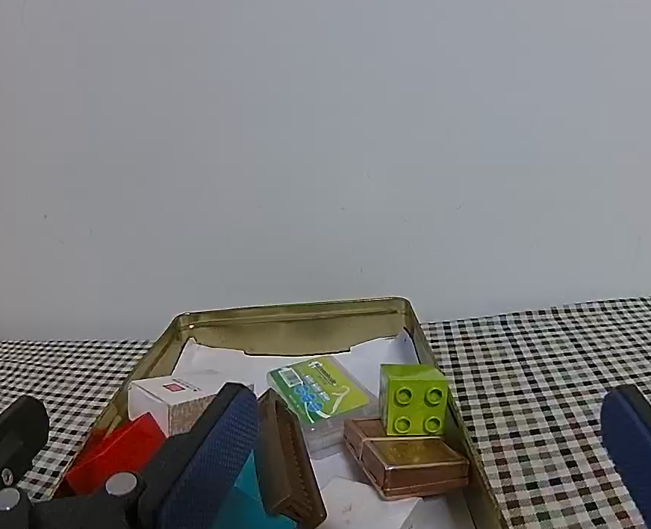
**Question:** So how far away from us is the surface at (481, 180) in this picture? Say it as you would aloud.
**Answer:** thirty-six centimetres

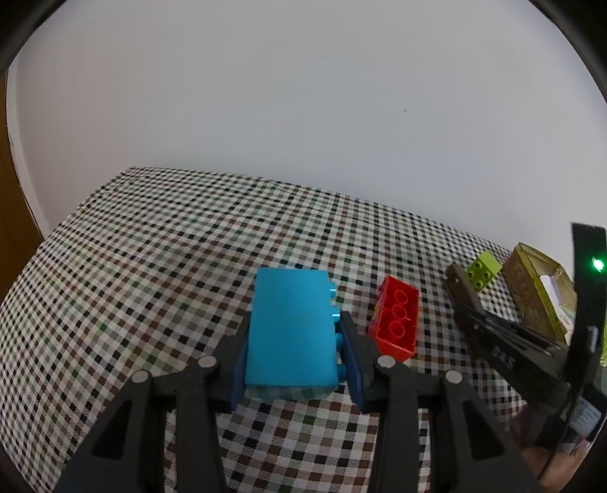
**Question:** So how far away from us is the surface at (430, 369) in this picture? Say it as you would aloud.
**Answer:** fifteen centimetres

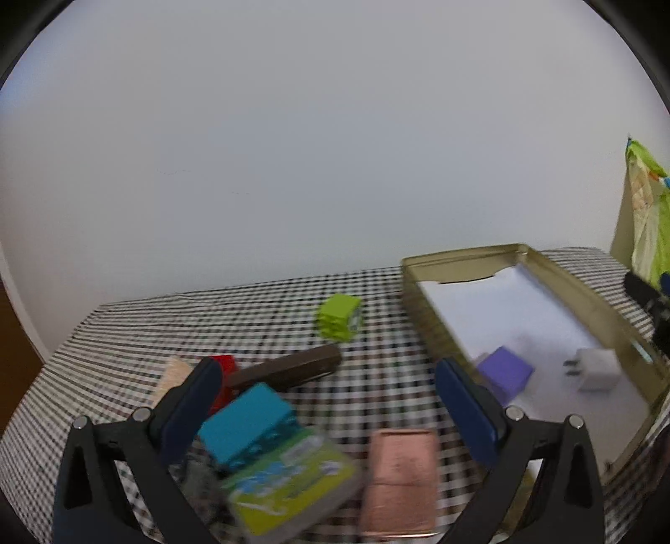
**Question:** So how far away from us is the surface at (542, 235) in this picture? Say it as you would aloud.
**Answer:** thirty-five centimetres

